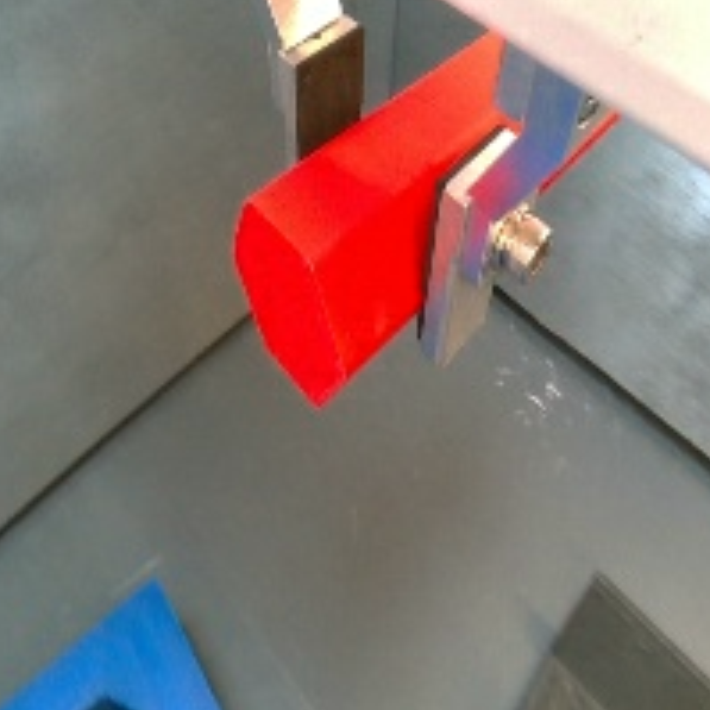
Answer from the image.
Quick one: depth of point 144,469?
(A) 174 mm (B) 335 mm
(B)
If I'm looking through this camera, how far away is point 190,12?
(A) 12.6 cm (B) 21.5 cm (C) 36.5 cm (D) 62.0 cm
(C)
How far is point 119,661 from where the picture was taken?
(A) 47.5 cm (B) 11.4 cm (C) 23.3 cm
(C)
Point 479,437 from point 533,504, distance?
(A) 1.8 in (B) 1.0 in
(A)
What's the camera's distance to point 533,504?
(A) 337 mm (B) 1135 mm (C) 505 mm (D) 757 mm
(A)
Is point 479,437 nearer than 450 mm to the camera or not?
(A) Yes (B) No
(A)
